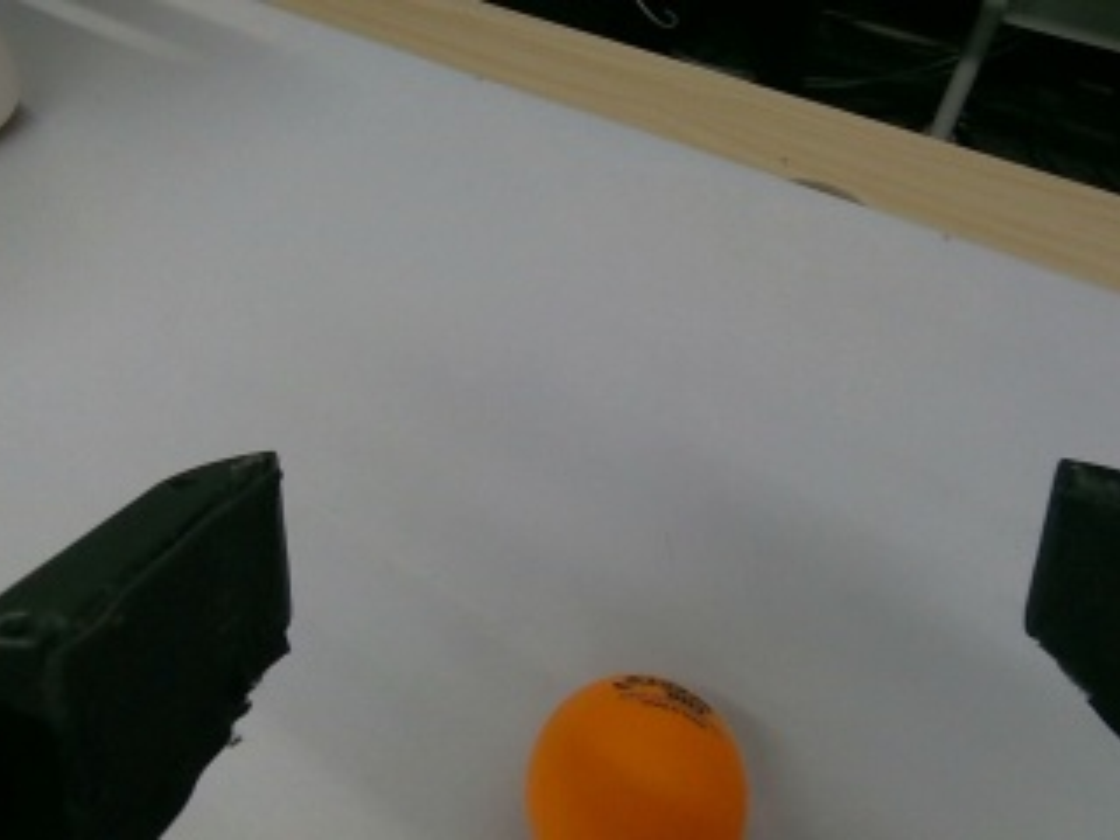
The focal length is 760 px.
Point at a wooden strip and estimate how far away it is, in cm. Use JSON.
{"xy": [890, 159], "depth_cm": 31.4}
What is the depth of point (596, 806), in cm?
12.9
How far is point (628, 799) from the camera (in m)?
0.128
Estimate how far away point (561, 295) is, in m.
0.239
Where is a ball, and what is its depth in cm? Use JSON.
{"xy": [638, 768], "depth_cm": 12.9}
